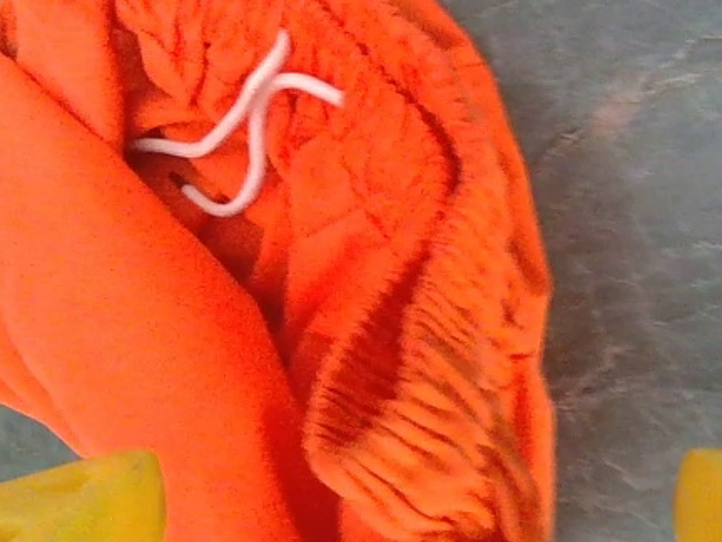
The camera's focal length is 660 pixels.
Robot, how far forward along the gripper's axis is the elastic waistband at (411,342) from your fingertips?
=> 31 mm.
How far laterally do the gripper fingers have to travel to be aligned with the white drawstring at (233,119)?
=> Left by 62 mm.
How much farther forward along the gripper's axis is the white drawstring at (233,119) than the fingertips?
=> 144 mm.
